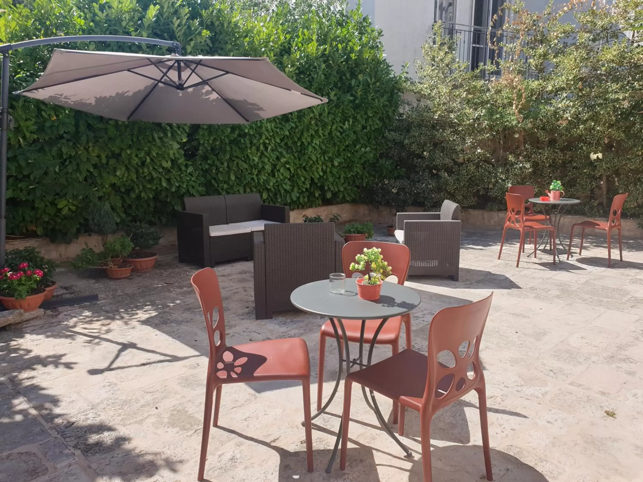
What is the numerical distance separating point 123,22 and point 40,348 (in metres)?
4.66

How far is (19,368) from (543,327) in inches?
169

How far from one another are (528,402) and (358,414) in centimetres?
108

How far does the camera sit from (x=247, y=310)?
512 centimetres

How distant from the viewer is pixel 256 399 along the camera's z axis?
3.23 m

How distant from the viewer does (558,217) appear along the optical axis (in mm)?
8336

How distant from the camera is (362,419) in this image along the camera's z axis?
2.99 metres

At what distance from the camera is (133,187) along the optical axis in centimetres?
738

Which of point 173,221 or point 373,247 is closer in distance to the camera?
point 373,247

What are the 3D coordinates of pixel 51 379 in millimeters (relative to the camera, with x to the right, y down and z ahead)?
(-1855, 952, 3535)

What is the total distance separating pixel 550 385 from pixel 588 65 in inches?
306

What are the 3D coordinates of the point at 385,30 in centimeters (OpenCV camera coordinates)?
(155, -505, 1235)

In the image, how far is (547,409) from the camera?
312 cm

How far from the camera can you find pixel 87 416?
3035 mm

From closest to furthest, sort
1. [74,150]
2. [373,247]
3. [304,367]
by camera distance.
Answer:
[304,367], [373,247], [74,150]

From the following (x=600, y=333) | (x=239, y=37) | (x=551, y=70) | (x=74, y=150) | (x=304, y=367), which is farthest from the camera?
(x=551, y=70)

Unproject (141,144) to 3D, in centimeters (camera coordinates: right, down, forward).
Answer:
(-250, -134, 715)

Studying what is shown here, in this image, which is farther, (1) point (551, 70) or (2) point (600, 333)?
(1) point (551, 70)

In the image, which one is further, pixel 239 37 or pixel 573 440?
pixel 239 37

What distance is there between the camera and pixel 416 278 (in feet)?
21.2

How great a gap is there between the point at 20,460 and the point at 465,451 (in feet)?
7.43

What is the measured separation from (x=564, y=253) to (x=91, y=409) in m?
7.10

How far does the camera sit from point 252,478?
2.44m
